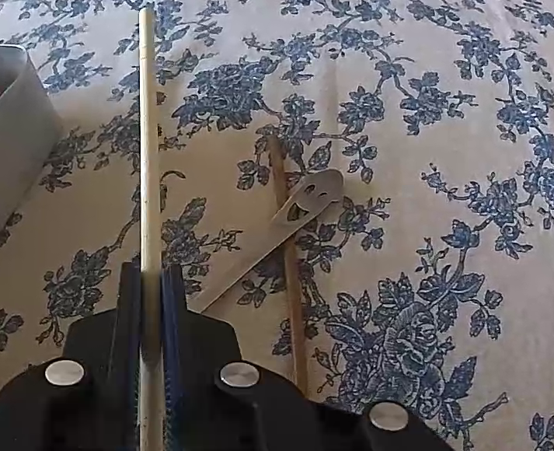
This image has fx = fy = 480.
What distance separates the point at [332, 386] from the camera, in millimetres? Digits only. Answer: 171
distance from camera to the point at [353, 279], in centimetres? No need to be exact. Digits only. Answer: 20
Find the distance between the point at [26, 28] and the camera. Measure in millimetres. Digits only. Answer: 335
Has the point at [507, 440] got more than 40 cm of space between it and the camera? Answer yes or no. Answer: No.
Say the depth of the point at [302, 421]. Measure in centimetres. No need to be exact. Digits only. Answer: 7
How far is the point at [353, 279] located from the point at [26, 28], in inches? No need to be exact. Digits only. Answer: 13
